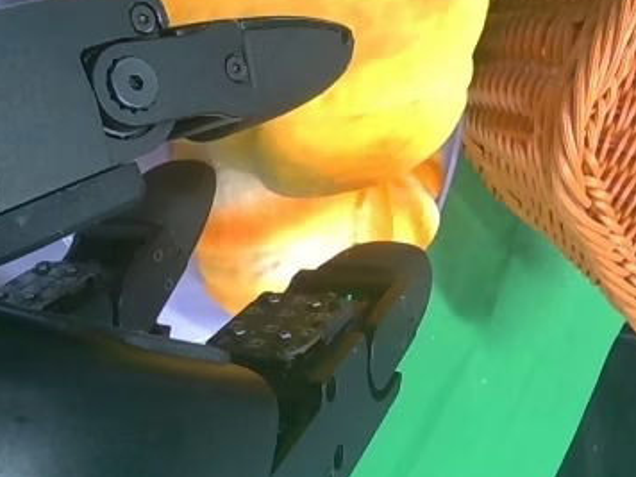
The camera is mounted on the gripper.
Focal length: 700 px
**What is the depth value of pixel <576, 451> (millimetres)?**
773

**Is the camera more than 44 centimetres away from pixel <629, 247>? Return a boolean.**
false

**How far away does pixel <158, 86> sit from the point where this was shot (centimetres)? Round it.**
11

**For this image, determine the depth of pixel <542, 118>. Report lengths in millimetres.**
222

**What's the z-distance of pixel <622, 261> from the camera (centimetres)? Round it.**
26

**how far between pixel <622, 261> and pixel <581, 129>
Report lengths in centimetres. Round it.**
7

